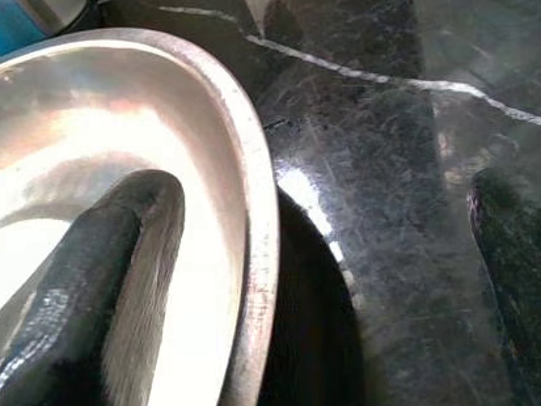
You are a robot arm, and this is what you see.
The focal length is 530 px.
Of the two, pixel column 421, row 184 and pixel column 191, row 96, the one nearest the camera is pixel column 421, row 184.
Of the two, pixel column 70, row 113 and pixel column 453, row 206, the one nearest the camera is pixel column 453, row 206.
Of the two, pixel column 469, row 397 and pixel column 237, row 142, the one nearest the camera is pixel column 469, row 397.
In the real scene, pixel column 469, row 397 and pixel column 453, row 206 are separated by 4.2 centimeters, point to point.
The picture puts pixel column 444, row 377 at a depth of 10.3 centimeters.
A string stretched from pixel column 70, row 113 to pixel column 237, row 142 would measure 9.2 centimeters.
